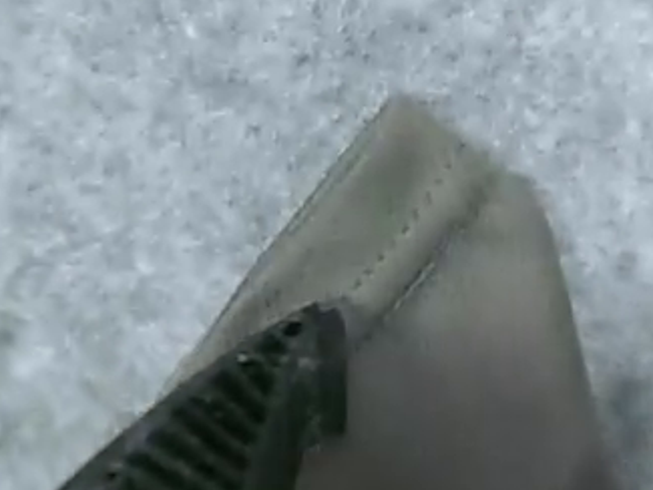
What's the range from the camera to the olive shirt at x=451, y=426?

130 millimetres.

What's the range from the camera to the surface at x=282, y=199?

129 millimetres.

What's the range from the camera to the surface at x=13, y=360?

133 millimetres.

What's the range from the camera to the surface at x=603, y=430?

137 millimetres.

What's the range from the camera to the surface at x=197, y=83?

124 millimetres.

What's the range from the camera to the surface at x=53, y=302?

131 millimetres.

